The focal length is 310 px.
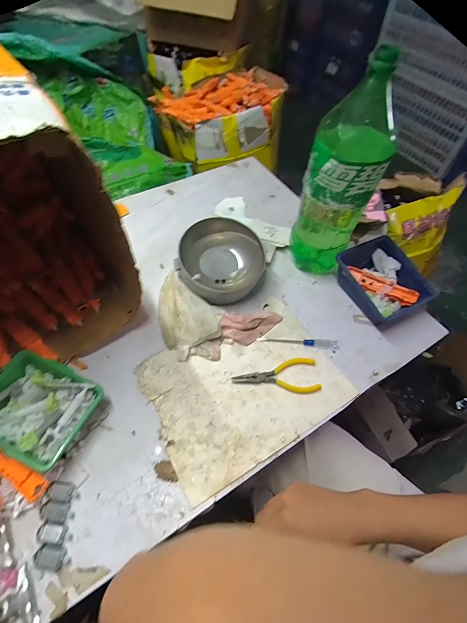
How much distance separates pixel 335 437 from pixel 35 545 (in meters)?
0.435

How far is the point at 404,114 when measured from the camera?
1.507 meters

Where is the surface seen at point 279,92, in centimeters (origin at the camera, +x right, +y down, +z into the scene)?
(12.0, -57.5, 81.3)

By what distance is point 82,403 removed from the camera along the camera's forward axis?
38.8cm

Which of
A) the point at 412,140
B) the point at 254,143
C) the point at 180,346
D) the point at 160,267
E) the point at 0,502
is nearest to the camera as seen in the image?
the point at 0,502

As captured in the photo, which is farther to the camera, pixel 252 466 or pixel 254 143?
pixel 254 143

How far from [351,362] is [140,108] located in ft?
2.896

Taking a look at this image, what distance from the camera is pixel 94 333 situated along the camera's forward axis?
1.552ft

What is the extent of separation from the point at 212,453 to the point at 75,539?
0.568 ft

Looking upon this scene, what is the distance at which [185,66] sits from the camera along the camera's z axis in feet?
2.980

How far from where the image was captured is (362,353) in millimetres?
494

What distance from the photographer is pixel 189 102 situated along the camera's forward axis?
0.876 m

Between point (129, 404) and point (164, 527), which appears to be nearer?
point (164, 527)

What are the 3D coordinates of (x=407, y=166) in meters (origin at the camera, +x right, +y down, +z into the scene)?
(0.857, -0.713, 1.534)

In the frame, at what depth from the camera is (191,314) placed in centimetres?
49.3

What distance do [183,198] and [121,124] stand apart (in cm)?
41.8

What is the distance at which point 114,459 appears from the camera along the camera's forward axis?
1.301ft

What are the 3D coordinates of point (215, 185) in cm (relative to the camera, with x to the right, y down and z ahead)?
(-4.1, -28.4, 69.8)

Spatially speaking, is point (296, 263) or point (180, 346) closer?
point (180, 346)

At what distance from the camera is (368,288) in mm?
532

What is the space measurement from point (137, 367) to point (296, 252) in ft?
1.147

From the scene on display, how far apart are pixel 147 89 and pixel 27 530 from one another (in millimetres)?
1117

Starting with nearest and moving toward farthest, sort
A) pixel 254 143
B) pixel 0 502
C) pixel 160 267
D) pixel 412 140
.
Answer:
pixel 0 502, pixel 160 267, pixel 254 143, pixel 412 140
